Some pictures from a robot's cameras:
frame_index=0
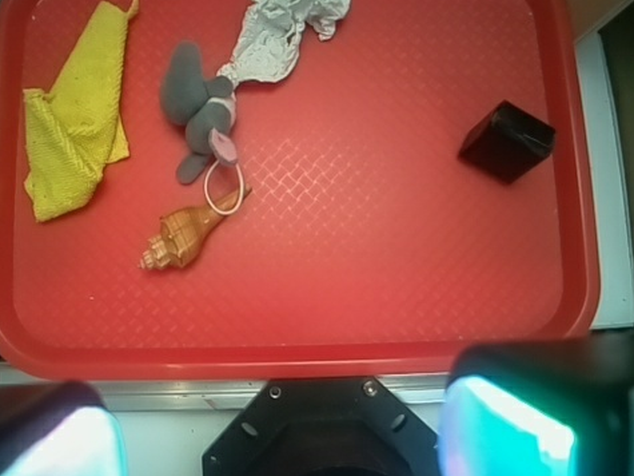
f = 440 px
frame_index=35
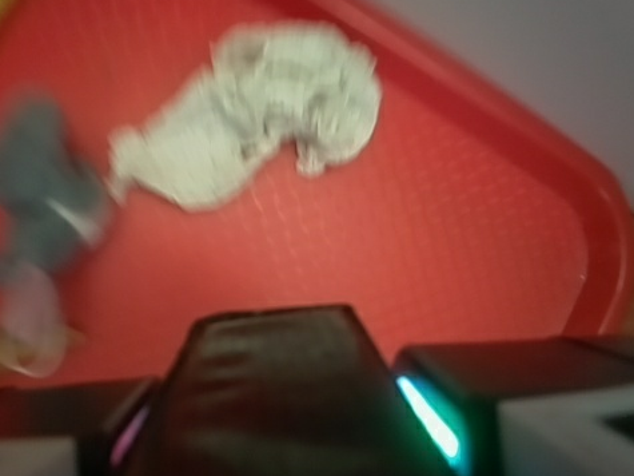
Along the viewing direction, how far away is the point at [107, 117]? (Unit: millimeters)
Around 177 mm.
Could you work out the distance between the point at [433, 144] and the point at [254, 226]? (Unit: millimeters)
They're about 94 mm apart.
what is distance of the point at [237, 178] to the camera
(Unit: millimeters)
About 190 mm from the camera.
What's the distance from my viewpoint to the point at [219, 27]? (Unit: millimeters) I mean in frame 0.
I'd estimate 320 mm.
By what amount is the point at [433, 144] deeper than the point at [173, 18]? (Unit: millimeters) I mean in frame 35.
It's 32 mm farther away.
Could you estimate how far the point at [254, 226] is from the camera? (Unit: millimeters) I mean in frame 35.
That's 196 mm.
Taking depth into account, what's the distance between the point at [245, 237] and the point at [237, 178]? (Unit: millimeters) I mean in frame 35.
About 26 mm apart.
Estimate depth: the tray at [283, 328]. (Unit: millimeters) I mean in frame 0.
298 mm or so.
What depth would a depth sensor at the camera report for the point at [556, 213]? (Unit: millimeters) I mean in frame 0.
Roughly 322 mm from the viewpoint.
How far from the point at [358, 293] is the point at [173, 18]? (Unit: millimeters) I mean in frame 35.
They're about 146 mm apart.
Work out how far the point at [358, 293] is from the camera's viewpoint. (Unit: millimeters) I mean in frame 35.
Its depth is about 208 mm.
